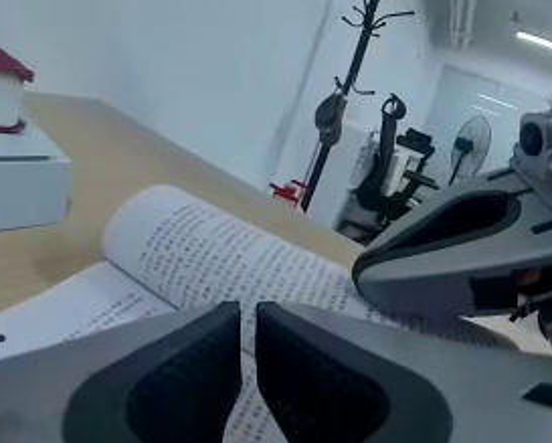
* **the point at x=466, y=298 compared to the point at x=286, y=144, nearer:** The point at x=466, y=298
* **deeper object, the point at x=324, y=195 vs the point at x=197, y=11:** The point at x=324, y=195
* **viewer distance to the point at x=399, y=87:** 3.38 meters
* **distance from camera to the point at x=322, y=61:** 1.53 meters
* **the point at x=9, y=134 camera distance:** 0.18 meters
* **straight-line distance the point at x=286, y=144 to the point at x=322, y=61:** 0.51 meters
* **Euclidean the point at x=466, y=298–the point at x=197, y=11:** 0.95 meters
